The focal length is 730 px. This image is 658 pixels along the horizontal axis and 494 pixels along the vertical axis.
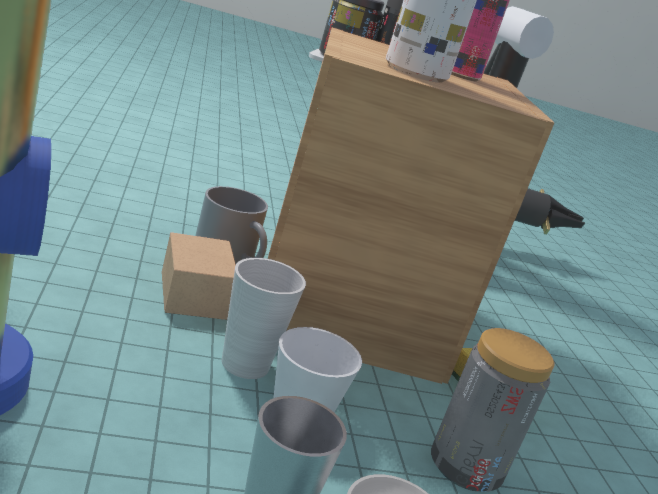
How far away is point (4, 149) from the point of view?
0.53 meters

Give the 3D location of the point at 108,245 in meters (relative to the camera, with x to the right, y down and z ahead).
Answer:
(-0.291, -0.002, 0.961)

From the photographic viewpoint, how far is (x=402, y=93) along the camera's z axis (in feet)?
2.45

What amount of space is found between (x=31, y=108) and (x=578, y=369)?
2.616ft

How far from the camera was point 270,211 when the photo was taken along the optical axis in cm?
123.1

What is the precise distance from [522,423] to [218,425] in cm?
28.7

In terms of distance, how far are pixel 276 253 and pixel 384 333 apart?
0.525 feet

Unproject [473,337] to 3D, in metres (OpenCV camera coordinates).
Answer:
(0.203, 0.127, 1.018)

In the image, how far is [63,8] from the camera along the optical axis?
7.546 ft

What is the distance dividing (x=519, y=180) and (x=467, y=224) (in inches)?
2.89

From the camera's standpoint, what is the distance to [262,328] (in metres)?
0.75

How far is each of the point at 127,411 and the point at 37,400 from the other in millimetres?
79

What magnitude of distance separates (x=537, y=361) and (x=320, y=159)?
0.30 m

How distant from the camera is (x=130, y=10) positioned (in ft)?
8.57

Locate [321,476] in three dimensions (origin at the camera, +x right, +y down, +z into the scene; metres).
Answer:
(-0.005, 0.170, 0.541)

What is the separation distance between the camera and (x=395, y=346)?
86.3 cm

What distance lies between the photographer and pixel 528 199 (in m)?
1.31

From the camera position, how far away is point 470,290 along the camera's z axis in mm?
831
